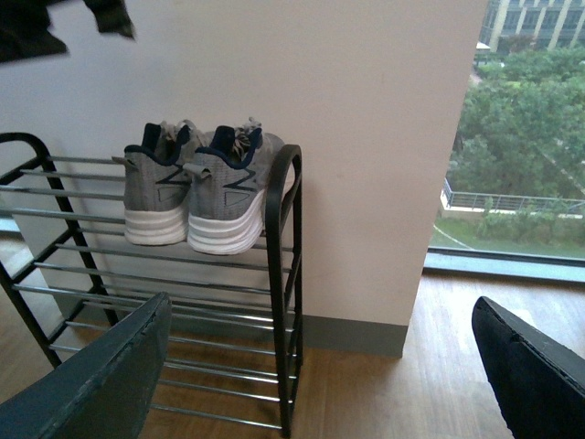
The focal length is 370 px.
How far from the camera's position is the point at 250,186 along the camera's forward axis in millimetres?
406

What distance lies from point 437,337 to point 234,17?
34.43 inches

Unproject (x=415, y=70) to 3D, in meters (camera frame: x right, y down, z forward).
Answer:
(0.169, -0.211, 0.499)

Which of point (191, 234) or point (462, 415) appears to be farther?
point (462, 415)

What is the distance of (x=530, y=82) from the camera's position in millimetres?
858

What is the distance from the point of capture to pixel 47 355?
0.728 metres

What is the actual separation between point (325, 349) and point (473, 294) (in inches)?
19.84

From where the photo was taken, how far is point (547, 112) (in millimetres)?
889

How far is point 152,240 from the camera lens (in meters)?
0.436

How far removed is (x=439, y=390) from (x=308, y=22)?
804 millimetres

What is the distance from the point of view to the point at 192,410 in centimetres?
79.6

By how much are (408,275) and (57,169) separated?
2.252 feet

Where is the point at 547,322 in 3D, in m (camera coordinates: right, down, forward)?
(0.706, 0.273, 1.000)

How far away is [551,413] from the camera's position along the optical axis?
0.073 m

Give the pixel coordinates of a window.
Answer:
[521, 137]

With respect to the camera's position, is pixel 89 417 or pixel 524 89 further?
pixel 524 89

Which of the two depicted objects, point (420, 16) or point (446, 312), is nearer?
point (420, 16)

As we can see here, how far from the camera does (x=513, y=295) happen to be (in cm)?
108.3
